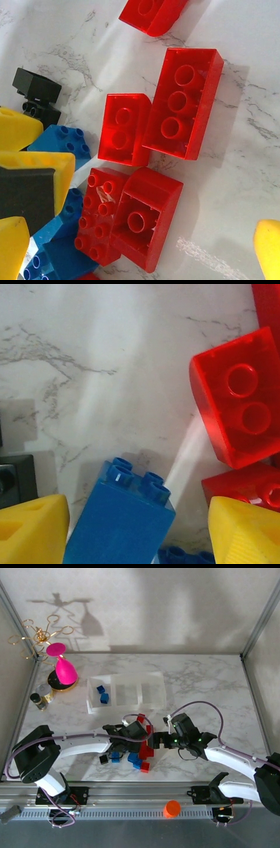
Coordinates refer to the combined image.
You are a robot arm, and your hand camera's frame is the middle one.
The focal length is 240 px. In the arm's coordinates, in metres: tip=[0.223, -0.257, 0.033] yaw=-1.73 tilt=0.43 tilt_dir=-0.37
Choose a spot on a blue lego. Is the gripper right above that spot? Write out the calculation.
Blue lego: pixel (119, 533)
Going straight down, the gripper lands at: (139, 508)
Offset right in the image: about -0.008 m
Offset up in the image: about -0.006 m
Image right, in the arm's axes = (cos(yaw), sin(yaw)) = (cos(-1.73), sin(-1.73)) = (-0.159, -0.987)
Image up, in the arm's axes = (-sin(yaw), cos(yaw)) = (0.987, -0.159)
Move = offset right * image right + offset up * image up = -0.008 * (-0.159, -0.987) + (-0.006) * (0.987, -0.159) = (-0.005, 0.009) m
Target = tip + move = (0.223, -0.257) + (-0.005, 0.009) = (0.218, -0.248) m
Length of the move = sqrt((-0.005)^2 + 0.009^2) = 0.010 m
Lined up (within 0.02 m)? 0.010 < 0.02, so yes
